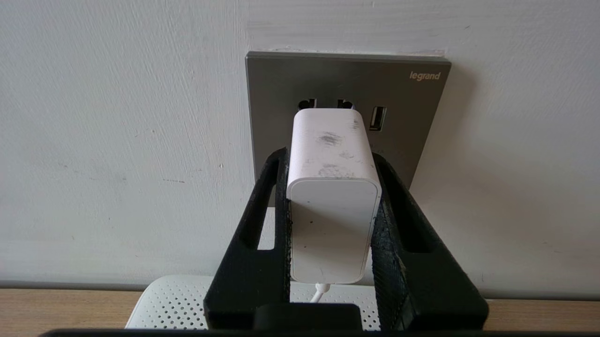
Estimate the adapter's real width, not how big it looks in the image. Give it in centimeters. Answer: 3 cm
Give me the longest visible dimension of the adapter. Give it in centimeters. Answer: 7 cm
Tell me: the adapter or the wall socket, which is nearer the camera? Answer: The adapter
